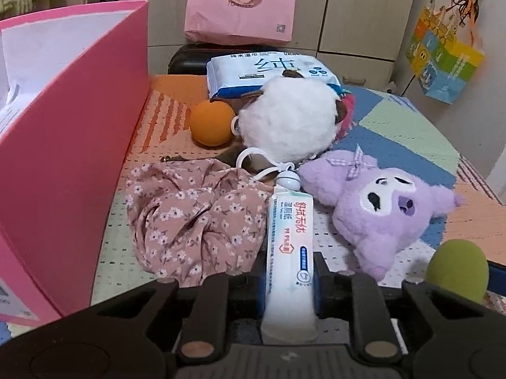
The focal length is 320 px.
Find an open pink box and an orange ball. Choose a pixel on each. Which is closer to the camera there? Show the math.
Open pink box: at (57, 162), depth ≈ 11.7 cm
Orange ball: at (212, 124), depth ≈ 24.7 cm
Depths: 11.7 < 24.7
Closer to the camera: open pink box
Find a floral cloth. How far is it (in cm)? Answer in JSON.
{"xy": [195, 216], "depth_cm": 15.5}
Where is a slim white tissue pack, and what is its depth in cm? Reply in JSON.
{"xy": [289, 246], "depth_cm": 13.3}
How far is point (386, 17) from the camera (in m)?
1.026
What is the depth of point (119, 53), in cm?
19.6
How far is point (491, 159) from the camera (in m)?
0.710
